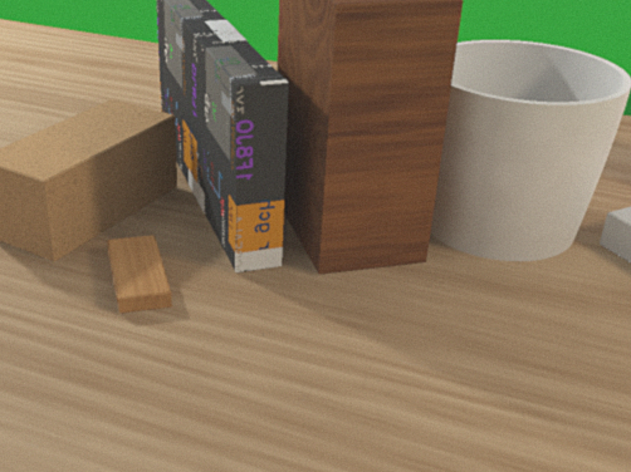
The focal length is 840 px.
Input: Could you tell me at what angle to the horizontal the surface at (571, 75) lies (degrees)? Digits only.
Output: 87
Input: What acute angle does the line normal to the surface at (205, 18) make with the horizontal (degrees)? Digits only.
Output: 90
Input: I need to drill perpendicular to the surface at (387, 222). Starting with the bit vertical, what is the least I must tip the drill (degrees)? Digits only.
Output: 90
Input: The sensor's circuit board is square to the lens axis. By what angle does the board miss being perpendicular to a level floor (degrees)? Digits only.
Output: 29
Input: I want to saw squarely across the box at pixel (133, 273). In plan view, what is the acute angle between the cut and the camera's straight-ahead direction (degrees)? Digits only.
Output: 73
